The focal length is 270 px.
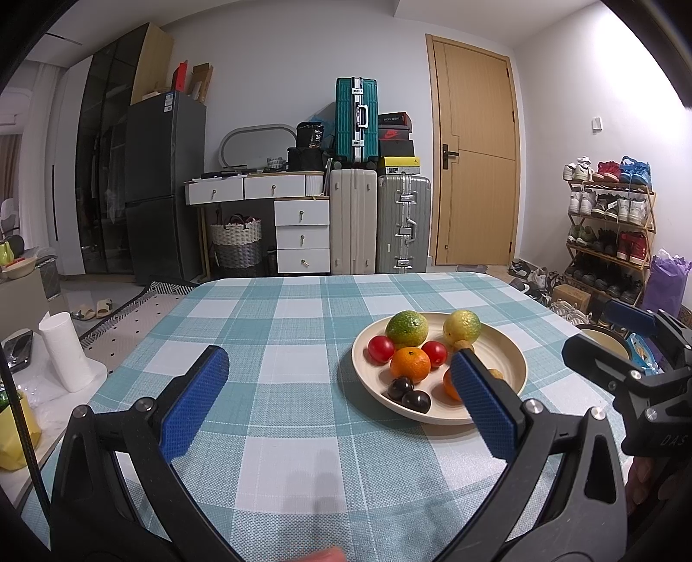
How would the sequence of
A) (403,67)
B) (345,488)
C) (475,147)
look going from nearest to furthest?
(345,488) < (403,67) < (475,147)

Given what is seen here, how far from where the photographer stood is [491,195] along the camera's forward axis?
7.325 feet

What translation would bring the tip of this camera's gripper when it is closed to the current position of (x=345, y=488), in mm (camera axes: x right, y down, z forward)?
(5, 139, 29)

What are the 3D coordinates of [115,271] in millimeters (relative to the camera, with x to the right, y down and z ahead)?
(-2203, 8, 1929)

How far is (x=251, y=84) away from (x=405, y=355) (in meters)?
2.425

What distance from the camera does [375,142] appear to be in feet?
5.609

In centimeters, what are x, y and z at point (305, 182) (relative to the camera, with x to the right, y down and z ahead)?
(-21.8, -57.4, 165.0)

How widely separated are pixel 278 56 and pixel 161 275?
6.927 ft

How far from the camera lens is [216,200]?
166.2 centimetres

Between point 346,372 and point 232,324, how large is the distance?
224 millimetres

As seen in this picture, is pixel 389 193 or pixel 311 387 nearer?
pixel 311 387

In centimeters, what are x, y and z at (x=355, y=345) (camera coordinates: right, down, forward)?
(2.0, 9.2, 32.0)

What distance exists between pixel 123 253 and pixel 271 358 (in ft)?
8.148

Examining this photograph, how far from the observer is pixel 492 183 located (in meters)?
2.196

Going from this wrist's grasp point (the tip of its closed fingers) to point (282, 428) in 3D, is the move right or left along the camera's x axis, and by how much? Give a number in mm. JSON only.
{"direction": "left", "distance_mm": 55}

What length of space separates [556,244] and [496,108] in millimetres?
1453

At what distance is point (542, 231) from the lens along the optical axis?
2030 mm

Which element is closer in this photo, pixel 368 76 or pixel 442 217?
pixel 368 76

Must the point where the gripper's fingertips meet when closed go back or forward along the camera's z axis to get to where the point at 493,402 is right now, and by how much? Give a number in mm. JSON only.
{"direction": "back", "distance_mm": 62}

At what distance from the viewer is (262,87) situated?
1.809 metres

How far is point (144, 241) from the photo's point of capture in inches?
67.45

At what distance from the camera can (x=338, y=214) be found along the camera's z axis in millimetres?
1718

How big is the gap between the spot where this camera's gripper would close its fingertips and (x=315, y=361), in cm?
22.2

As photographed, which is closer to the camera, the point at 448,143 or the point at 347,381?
the point at 347,381

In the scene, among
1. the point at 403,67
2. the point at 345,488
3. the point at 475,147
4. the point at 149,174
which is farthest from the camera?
the point at 475,147

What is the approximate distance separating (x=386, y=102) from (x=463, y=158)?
0.871m

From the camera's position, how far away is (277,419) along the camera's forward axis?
23.3 centimetres
